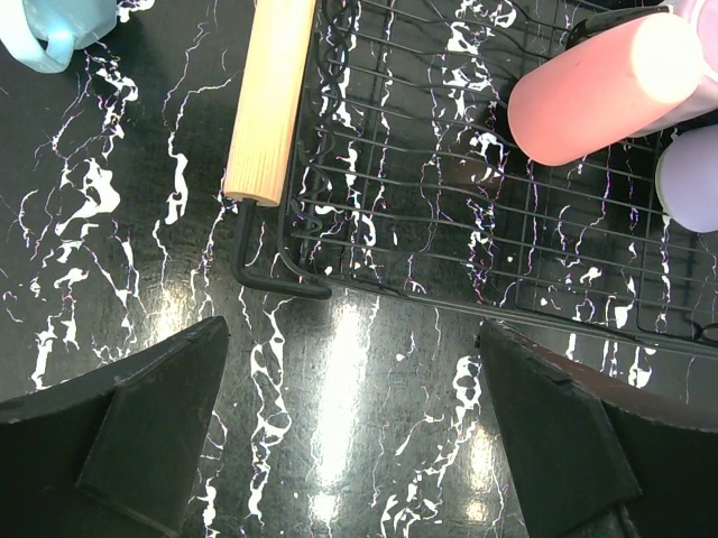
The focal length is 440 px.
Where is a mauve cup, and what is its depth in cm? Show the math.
Pixel: (687, 173)
Edge pixels: (687, 132), (687, 228)
Size in the image = 228 - 132 = 96 px
Real size ≈ 7.9 cm
Distance from the camera = focal length × real size / size in the image = 440 × 7.9 / 96 = 36.2 cm
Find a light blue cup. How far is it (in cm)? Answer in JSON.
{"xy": [71, 25], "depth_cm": 26.7}
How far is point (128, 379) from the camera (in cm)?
8.8
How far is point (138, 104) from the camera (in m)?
0.314
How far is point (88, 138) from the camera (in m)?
0.307
